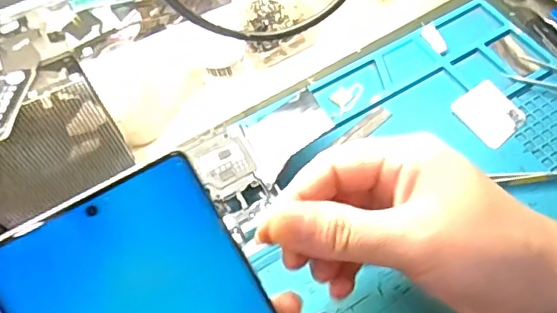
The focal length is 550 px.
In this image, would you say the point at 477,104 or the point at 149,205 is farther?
the point at 477,104

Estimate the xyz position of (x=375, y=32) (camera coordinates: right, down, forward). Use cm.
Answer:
(7.4, -9.5, 40.8)

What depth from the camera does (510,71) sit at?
36.4 centimetres

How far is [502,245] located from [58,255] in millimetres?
159

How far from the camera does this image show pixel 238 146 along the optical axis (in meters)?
0.343

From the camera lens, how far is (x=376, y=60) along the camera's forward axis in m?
0.389

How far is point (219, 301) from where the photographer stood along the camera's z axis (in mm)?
210

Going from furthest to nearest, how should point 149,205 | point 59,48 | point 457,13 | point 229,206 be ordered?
point 59,48 → point 457,13 → point 229,206 → point 149,205

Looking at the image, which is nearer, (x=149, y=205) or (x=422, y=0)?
(x=149, y=205)

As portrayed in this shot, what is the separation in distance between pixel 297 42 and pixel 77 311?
273 mm

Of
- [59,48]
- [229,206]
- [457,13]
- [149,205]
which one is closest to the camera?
[149,205]

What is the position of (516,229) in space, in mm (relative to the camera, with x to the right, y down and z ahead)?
(96, 30, 211)

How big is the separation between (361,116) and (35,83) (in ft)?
0.629

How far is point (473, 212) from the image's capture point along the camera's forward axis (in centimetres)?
21.5

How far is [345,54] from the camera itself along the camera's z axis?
40.4cm

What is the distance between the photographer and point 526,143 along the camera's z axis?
334mm

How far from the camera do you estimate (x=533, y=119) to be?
0.342m

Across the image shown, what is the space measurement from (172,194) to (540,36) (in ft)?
1.008

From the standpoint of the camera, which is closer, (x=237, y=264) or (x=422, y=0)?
(x=237, y=264)

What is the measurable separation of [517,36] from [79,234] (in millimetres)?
324

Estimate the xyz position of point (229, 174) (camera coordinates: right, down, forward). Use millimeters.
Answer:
(-28, 10, 336)

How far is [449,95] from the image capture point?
36.0 cm

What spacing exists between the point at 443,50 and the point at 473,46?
0.075ft
